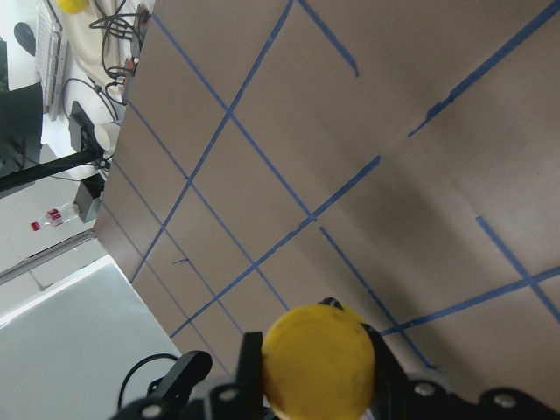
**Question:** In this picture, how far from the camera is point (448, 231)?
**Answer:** 21.8 inches.

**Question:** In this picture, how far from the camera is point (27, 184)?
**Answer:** 48.6 inches.

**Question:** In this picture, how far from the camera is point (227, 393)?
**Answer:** 4.4 inches.

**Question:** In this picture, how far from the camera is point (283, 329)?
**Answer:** 5.3 inches.

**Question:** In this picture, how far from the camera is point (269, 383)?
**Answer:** 5.2 inches.

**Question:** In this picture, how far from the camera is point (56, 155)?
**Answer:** 60.3 inches.

